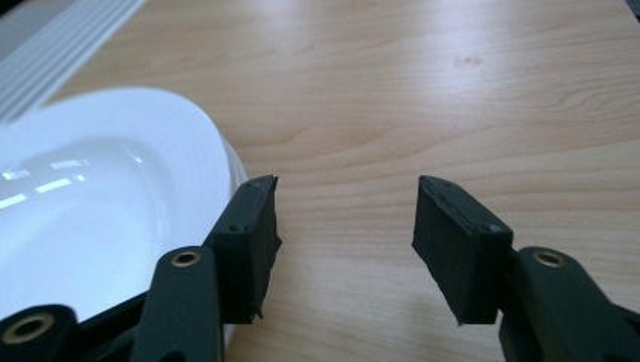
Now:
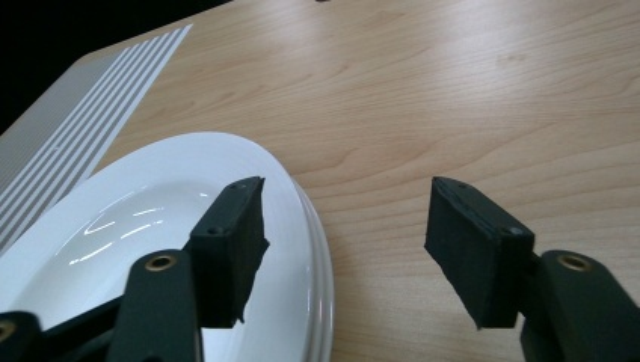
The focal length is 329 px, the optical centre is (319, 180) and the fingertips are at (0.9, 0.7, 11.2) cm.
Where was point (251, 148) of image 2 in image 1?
[199, 117]
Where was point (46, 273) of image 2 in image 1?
out of view
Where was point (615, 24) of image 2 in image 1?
[562, 43]
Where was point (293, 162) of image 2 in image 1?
[241, 134]
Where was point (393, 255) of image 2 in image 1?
[324, 236]
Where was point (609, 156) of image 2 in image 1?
[535, 162]
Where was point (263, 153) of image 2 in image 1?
[208, 123]
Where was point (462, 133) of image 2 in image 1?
[410, 125]
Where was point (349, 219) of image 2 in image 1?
[287, 197]
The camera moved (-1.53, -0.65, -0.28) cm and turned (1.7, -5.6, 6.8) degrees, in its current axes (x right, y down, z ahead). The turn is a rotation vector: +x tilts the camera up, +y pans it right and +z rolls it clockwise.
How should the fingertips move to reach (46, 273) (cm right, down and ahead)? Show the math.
In image 1: out of view, so can't triangulate
Estimated depth ≈ 18.9 cm
Right of the camera ≈ -15.9 cm
Down from the camera ≈ 5.4 cm
Offset = (right, down, depth) − fingertips = (-15.9, 5.4, 18.9) − (0.9, 0.7, 11.2) = (-16.8, 4.7, 7.7) cm
If I closed now, would that point be between the fingertips? no
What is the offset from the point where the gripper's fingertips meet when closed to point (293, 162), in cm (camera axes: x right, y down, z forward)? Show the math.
In image 1: (241, 134)
Lens distortion: small
With the camera's turn undone = (241, 134) rotated by (-1.7, 5.6, -6.8) degrees = (270, 152)
Parallax in x = 270 − 293 = -23 px
Pixels from centre = 270 − 319 = -49 px
Depth = (focal length × move right − pixels from centre × move ahead) ÷ parallax = (329 × (-1.53) − (-49) × (-0.28)) ÷ (-23) = (-503.37 − 13.72) ÷ (-23) = -517.09 ÷ (-23) = 22.5 cm
Right of the camera = (x − centre x) × depth ÷ focal length = (293 − 319) × 22.5 ÷ 329 = -1.8 cm
Down from the camera = (y − centre y) × depth ÷ focal length = (162 − 180) × 22.5 ÷ 329 = -1.2 cm
Offset = (right, down, depth) − fingertips = (-1.8, -1.2, 22.5) − (0.9, 0.7, 11.2) = (-2.7, -1.9, 11.3) cm
If I closed now, would that point be between the fingertips? no
